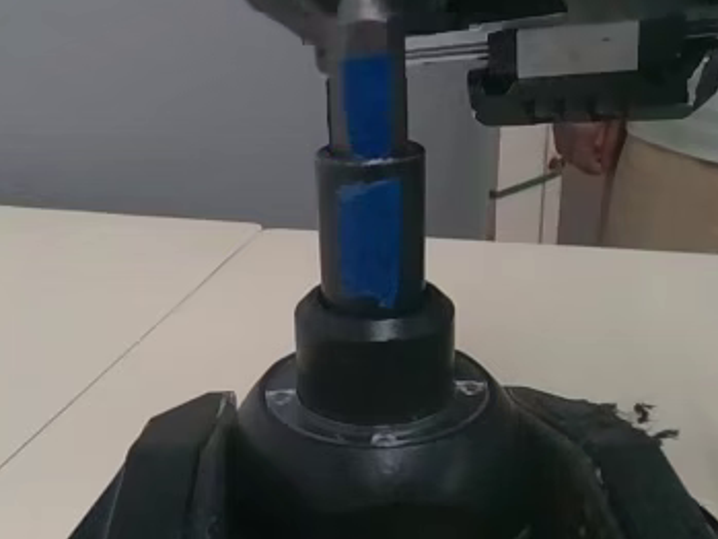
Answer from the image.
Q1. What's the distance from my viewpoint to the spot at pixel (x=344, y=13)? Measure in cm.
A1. 7.4cm

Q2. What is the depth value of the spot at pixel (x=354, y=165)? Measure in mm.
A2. 74mm

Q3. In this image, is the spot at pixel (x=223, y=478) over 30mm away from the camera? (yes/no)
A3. yes

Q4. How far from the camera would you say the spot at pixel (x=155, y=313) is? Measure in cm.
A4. 48.5cm

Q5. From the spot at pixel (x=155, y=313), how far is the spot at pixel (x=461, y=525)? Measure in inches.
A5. 17.0in

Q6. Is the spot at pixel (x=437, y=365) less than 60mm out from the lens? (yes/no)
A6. no

